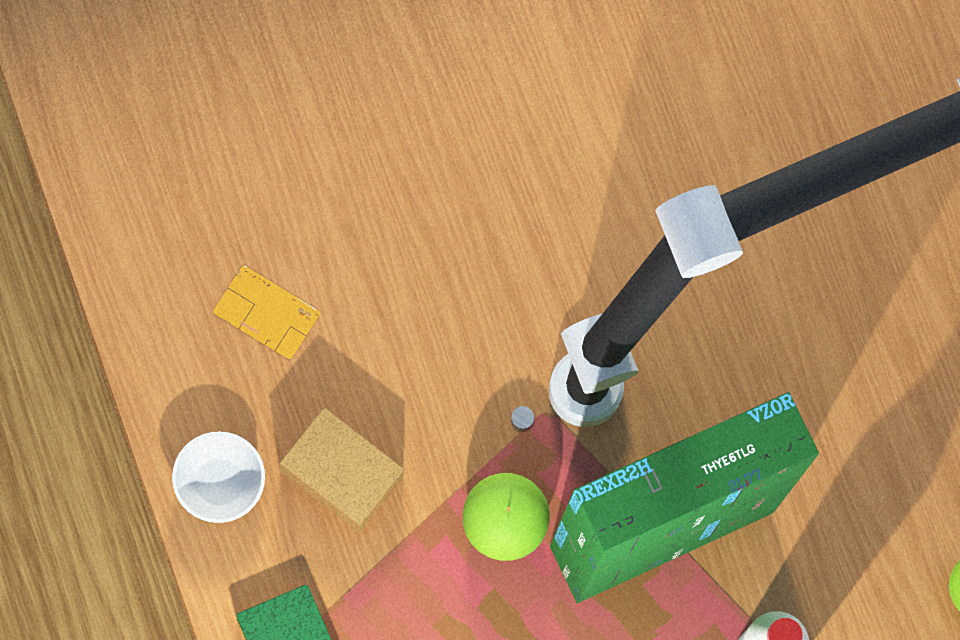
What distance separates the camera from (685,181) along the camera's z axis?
3398 mm

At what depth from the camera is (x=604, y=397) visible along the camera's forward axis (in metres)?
3.314

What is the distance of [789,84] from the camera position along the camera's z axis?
342.4 centimetres

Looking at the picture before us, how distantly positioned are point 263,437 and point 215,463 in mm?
51

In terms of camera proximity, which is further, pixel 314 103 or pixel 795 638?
pixel 314 103

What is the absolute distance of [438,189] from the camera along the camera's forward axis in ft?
11.106

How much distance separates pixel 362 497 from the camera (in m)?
3.272

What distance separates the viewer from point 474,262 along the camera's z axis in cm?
337.1

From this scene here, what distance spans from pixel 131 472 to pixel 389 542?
89.9cm

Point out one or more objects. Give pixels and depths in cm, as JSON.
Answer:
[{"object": "bowl", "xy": [218, 477], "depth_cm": 331.2}, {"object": "card", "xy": [266, 312], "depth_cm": 335.1}]

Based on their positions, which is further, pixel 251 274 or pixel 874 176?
pixel 251 274

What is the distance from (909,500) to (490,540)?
401mm

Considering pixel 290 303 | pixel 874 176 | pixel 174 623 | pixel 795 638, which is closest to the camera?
pixel 874 176

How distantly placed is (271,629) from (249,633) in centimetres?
2.0

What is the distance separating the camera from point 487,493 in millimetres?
3255

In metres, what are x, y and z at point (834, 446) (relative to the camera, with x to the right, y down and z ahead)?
(0.330, 0.118, 3.350)

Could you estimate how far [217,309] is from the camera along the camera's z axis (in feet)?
10.988

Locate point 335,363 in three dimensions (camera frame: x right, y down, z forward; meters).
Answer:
(-0.134, 0.040, 3.344)
